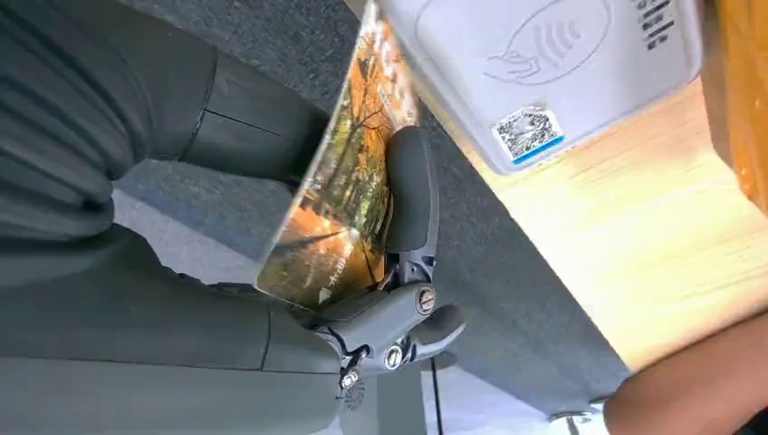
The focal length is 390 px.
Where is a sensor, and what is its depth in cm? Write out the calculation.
Position in the image: (543, 63)
Endpoints: (419, 87), (680, 87)
Size in pixels = 680 - 419 = 261 px
Real size ≈ 9.6 cm
Distance = focal length * real size / size in pixels = 390 * 9.6 / 261 = 14.3 cm
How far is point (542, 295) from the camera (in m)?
1.84
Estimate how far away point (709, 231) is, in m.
0.26
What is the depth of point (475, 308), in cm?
189.2
